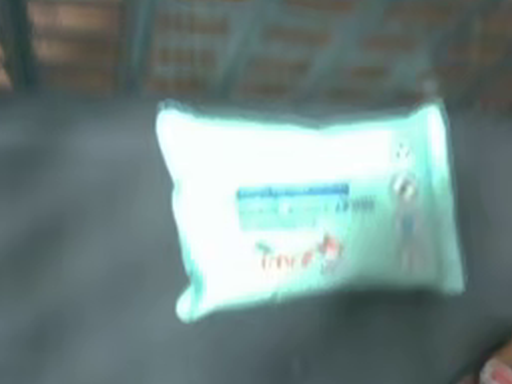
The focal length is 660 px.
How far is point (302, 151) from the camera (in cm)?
27.5
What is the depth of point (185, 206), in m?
0.26
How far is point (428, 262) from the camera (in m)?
0.29
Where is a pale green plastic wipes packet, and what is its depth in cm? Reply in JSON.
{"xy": [312, 206], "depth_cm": 27.1}
